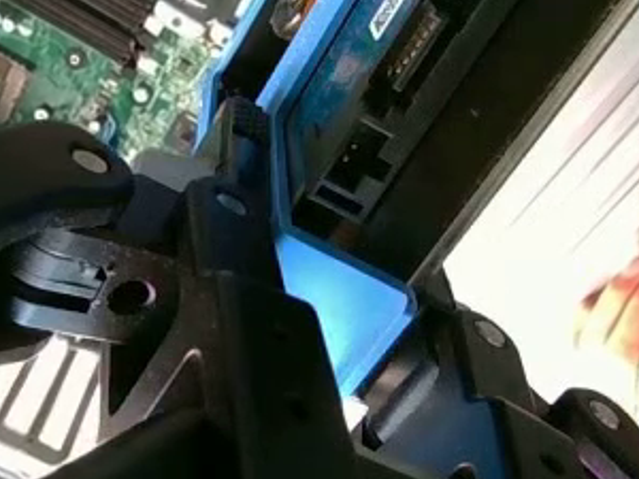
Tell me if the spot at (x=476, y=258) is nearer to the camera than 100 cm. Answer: yep
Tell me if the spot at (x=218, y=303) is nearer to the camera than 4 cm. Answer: nope
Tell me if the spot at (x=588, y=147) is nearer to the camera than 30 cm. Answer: nope
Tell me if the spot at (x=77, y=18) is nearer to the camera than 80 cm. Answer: yep
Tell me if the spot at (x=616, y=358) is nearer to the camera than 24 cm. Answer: nope
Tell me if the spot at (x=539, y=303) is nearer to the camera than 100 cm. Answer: yep
